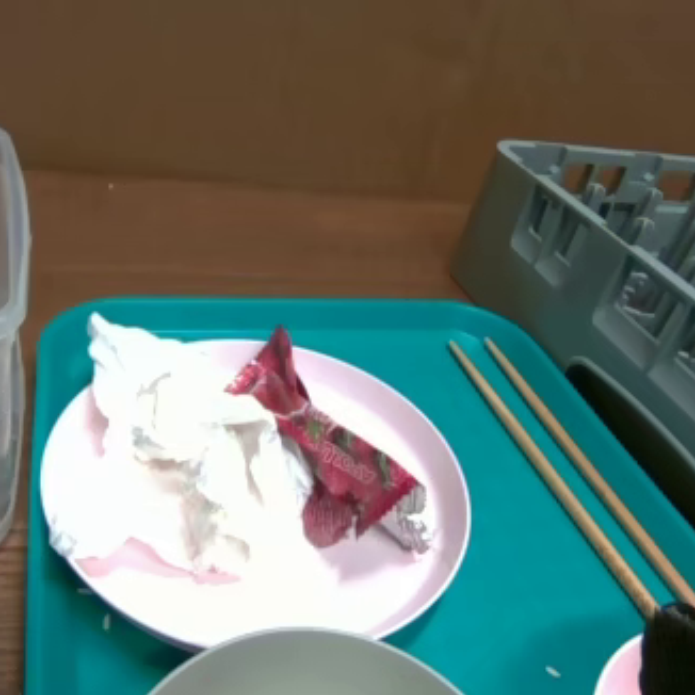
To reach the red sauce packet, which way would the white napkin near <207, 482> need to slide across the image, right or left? Right
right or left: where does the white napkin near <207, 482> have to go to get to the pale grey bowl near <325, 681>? Right
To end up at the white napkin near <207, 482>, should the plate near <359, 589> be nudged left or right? Left
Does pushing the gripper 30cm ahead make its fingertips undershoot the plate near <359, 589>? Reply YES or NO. NO
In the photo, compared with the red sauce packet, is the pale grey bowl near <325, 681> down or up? Down
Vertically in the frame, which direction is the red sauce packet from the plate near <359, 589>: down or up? Up
